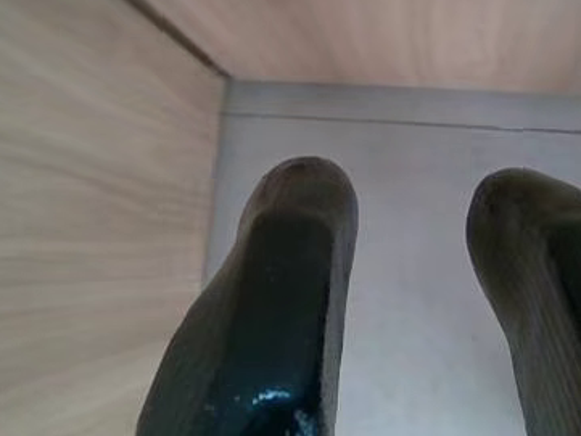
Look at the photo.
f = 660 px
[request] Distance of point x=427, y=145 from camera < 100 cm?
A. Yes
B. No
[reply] A. Yes
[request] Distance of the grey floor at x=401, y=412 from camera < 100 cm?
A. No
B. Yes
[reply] B. Yes
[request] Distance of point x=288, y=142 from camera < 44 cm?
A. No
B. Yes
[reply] A. No
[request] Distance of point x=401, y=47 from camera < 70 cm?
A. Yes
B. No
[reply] A. Yes
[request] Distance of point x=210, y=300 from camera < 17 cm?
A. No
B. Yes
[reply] B. Yes
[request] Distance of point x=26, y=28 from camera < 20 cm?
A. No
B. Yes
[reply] A. No
